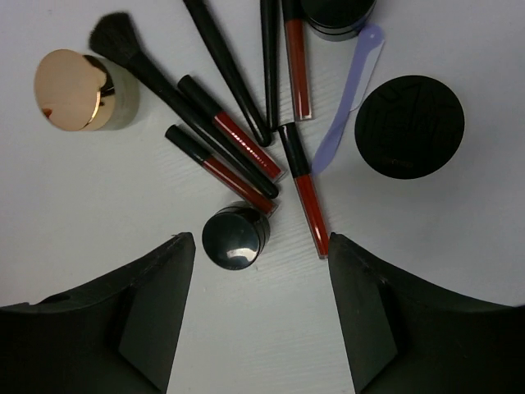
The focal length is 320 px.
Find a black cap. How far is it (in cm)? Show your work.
Position in the image: (298, 162)
Opposite edges: (285, 124), (302, 175)
Size in the image = sqrt((302 - 285)^2 + (175 - 124)^2) = 54 px
Real size: about 3.8 cm
Depth = focal length * real size / size in the image = 320 * 3.8 / 54 = 22.5 cm
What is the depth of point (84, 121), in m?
0.228
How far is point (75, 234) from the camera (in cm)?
30.8
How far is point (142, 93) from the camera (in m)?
0.260
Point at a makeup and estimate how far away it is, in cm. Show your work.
Position in the image: (201, 100)
Opposite edges: (180, 79), (279, 177)
Size in the image = sqrt((279 - 180)^2 + (177 - 79)^2) = 139 px
Real size: about 10.3 cm
Depth = focal length * real size / size in the image = 320 * 10.3 / 139 = 23.7 cm
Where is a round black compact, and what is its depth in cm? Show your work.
Position in the image: (411, 119)
Opposite edges: (387, 82), (432, 172)
Size in the image = sqrt((432 - 387)^2 + (172 - 82)^2) = 101 px
Real size: about 6.1 cm
Depth = focal length * real size / size in the image = 320 * 6.1 / 101 = 19.3 cm
